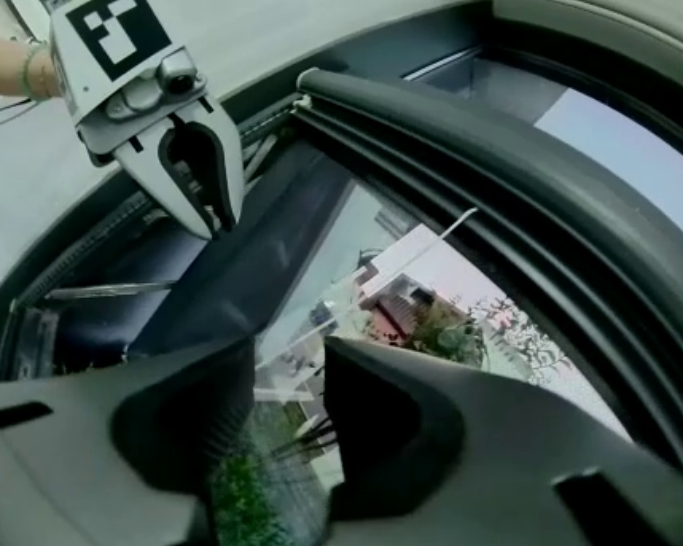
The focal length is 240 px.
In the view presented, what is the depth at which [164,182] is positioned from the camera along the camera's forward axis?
13.2 centimetres

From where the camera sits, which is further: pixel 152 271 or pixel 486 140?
pixel 152 271

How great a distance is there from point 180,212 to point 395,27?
1.971 feet

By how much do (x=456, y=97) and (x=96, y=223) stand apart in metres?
0.592

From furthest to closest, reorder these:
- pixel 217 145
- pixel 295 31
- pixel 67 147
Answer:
pixel 295 31 → pixel 67 147 → pixel 217 145

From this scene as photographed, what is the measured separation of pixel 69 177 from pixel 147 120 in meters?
0.360

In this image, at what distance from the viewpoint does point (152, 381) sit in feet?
0.173

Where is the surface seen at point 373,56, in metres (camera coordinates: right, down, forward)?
(0.094, -0.451, 0.396)

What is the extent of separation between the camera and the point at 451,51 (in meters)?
0.494

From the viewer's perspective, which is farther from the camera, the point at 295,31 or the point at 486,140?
the point at 295,31

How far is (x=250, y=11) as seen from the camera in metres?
0.228

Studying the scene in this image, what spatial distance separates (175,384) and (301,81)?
437mm

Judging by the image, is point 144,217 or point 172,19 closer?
point 172,19

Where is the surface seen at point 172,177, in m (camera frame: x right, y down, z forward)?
(-0.120, -0.066, 0.136)

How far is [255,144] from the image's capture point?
344 millimetres

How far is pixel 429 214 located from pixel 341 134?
155 mm

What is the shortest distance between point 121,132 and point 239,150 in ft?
0.312

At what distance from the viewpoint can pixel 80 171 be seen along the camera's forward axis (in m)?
0.237

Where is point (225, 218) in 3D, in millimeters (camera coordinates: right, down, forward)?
(-94, -42, 177)

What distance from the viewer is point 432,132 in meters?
0.205

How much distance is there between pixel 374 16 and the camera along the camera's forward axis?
0.345 metres

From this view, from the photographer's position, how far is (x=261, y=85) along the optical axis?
1.030 ft

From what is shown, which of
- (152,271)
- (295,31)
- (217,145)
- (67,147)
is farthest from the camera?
(152,271)
